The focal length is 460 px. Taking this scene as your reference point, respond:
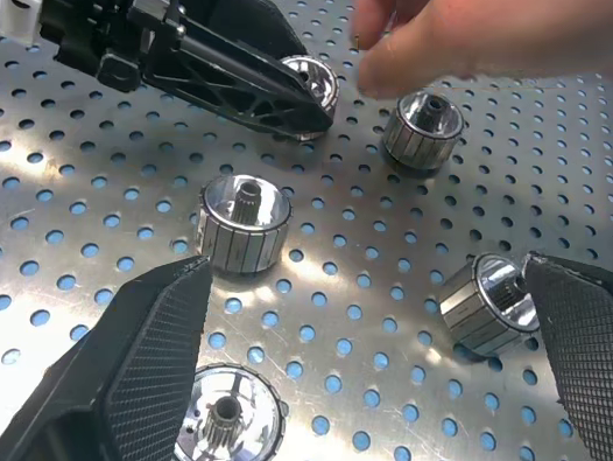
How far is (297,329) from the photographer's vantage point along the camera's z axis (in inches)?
7.01

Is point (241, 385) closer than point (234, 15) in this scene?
Yes

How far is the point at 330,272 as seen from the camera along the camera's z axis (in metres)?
0.196

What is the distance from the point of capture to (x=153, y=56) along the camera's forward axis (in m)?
0.162

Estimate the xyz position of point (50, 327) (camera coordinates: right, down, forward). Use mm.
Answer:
(-87, 33, 159)

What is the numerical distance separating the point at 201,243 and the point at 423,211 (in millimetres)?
109

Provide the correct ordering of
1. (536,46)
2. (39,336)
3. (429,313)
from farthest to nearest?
(429,313)
(39,336)
(536,46)

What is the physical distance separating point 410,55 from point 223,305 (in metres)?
0.114

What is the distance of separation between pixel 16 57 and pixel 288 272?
0.174m

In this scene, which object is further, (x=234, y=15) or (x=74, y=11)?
(x=234, y=15)

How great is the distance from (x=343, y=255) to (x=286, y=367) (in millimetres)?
55

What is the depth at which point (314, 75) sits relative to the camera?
0.222 m

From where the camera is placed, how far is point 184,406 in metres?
0.085

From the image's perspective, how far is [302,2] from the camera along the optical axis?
12.20 inches

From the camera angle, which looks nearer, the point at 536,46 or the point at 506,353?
the point at 536,46

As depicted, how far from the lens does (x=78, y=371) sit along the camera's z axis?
0.060 metres

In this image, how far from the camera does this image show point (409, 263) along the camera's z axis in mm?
205

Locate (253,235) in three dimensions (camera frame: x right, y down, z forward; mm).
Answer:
(-19, 1, 163)

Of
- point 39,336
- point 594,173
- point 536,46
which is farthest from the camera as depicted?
point 594,173

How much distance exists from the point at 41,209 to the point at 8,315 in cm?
4.5

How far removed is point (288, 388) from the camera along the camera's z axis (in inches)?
6.50

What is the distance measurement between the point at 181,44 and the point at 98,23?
28 millimetres

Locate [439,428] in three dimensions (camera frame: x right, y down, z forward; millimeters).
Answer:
(48, 72, 167)
